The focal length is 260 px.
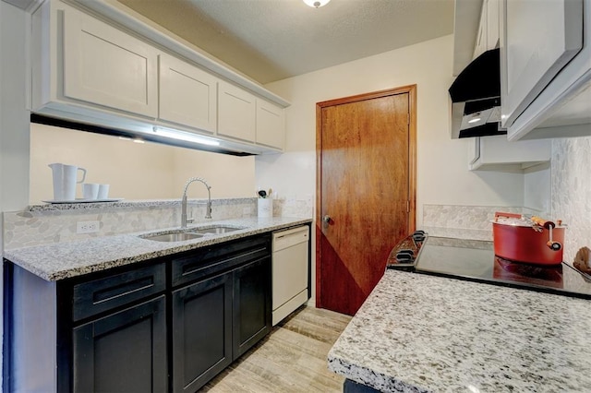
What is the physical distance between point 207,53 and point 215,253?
1887 mm

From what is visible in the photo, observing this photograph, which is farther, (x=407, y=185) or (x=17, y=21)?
(x=407, y=185)

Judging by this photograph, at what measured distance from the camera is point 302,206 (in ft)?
9.14

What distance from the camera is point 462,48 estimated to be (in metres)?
1.55

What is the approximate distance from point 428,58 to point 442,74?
20 centimetres

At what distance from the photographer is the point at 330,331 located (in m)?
2.25

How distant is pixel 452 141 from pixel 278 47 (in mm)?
1699

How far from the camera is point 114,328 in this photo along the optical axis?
3.68 ft

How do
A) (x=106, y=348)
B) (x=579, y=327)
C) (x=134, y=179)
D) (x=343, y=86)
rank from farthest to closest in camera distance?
(x=134, y=179) → (x=343, y=86) → (x=106, y=348) → (x=579, y=327)

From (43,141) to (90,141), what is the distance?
60cm

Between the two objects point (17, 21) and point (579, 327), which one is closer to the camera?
point (579, 327)

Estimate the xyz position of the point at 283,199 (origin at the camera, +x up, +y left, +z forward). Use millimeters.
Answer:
(-36, 130, 2896)

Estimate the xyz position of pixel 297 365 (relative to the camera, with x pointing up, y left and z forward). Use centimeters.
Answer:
(-119, -2, 180)

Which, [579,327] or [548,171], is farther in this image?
[548,171]

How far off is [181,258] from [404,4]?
7.22ft

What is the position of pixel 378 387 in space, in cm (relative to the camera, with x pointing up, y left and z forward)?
(-34, -15, 46)

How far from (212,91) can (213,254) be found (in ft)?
4.20

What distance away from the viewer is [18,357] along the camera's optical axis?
1.23 metres

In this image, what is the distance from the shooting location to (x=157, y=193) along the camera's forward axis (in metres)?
4.08

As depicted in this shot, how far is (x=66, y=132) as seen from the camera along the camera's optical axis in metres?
2.74

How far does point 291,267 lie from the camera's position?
2.39 meters

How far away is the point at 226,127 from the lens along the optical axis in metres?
2.18

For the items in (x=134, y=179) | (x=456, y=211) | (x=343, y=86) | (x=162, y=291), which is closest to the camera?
(x=162, y=291)
